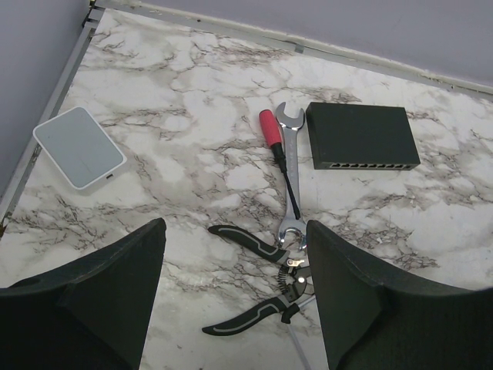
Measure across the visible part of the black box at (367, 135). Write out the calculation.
Real size: about 16.0 cm
Endpoints: (309, 135), (412, 136)
Size in pixels = sqrt((412 - 309)^2 + (136 - 135)^2) = 103 px
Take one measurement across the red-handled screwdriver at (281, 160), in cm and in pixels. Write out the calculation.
Real size: about 16.4 cm
Endpoints: (264, 110), (300, 217)
Size in pixels = sqrt((300 - 264)^2 + (217 - 110)^2) = 113 px
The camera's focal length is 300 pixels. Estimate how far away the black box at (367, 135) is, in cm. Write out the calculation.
Depth = focal length * real size / size in pixels = 300 * 16.0 / 103 = 46.6 cm
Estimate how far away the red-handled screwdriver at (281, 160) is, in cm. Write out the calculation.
Depth = focal length * real size / size in pixels = 300 * 16.4 / 113 = 43.5 cm
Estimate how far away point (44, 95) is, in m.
0.428
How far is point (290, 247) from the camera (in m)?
0.383
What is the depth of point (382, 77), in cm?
52.6
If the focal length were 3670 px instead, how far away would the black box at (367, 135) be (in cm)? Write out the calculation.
Depth = focal length * real size / size in pixels = 3670 * 16.0 / 103 = 570.1 cm
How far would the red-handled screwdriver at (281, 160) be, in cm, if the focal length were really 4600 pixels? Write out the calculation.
Depth = focal length * real size / size in pixels = 4600 * 16.4 / 113 = 667.6 cm
